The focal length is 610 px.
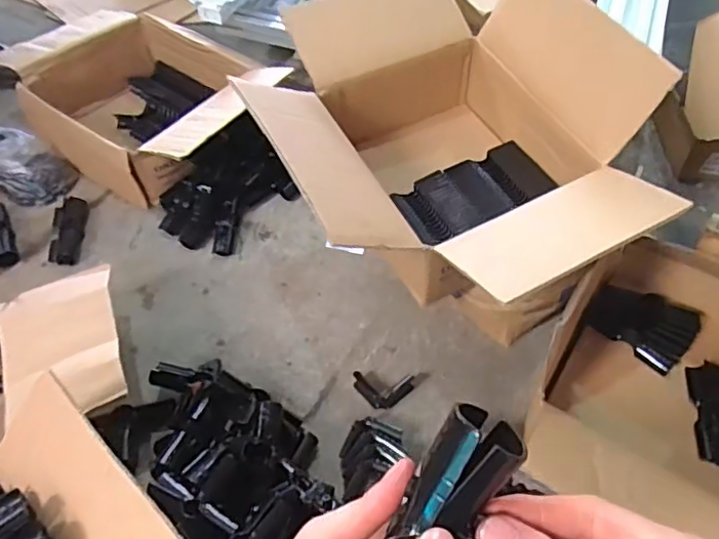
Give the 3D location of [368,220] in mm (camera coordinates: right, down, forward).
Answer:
(11, -53, 670)

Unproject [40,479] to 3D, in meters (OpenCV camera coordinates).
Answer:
(-0.320, 0.212, 0.641)

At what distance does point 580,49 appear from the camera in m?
0.779

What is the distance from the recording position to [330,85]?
0.871 metres

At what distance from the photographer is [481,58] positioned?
92.9 cm

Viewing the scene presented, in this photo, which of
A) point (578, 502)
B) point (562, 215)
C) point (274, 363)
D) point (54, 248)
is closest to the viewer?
point (578, 502)

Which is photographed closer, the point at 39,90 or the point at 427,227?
the point at 427,227

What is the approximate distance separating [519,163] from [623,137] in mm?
182

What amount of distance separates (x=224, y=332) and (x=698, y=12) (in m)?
1.218

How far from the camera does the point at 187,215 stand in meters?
1.055

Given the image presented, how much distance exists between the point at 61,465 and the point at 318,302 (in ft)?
1.424

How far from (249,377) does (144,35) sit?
2.611 feet

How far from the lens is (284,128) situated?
72.7cm

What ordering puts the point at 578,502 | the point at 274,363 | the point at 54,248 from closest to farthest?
the point at 578,502
the point at 274,363
the point at 54,248

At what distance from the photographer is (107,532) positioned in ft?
1.915

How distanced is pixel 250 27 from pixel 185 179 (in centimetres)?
38.0

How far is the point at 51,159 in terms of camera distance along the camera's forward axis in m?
1.174

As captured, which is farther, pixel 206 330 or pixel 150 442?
pixel 206 330

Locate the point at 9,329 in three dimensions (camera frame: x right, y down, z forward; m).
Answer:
(-0.445, 0.077, 0.814)

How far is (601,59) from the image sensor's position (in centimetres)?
75.5

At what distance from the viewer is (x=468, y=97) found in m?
0.994

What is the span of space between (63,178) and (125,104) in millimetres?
194

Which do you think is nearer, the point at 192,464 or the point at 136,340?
the point at 192,464
